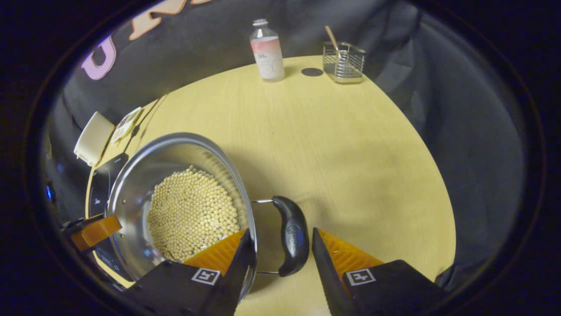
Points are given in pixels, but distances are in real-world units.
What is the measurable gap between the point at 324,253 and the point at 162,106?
1.890ft

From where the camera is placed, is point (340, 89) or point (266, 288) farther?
point (340, 89)

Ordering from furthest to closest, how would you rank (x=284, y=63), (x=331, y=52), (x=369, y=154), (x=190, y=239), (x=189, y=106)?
1. (x=284, y=63)
2. (x=189, y=106)
3. (x=331, y=52)
4. (x=369, y=154)
5. (x=190, y=239)

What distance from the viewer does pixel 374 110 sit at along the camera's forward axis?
266 millimetres

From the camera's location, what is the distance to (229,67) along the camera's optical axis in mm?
422

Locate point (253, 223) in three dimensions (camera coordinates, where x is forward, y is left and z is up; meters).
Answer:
(0.129, 0.024, -0.065)

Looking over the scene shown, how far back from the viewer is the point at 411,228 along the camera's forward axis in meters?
0.147

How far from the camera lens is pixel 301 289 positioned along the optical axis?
0.424ft

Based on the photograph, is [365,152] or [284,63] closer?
[365,152]

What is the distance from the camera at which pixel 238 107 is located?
0.309 m

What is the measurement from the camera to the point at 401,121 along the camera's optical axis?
24.5 centimetres

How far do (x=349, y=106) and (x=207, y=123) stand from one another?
285 mm

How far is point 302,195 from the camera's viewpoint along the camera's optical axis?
19.9 cm

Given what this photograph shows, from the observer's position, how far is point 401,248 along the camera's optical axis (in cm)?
13.5

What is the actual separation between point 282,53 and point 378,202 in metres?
0.519

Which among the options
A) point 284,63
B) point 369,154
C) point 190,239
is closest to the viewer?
point 190,239

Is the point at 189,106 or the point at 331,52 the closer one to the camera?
the point at 331,52

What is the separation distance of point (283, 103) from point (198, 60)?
35.4cm

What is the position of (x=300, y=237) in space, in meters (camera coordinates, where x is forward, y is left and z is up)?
(0.118, -0.016, -0.075)

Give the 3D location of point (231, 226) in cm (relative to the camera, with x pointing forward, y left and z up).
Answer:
(17.9, 6.3, -9.7)

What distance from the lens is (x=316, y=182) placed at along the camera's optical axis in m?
0.205

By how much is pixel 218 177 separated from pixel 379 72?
0.696m

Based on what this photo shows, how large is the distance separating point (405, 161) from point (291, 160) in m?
0.188
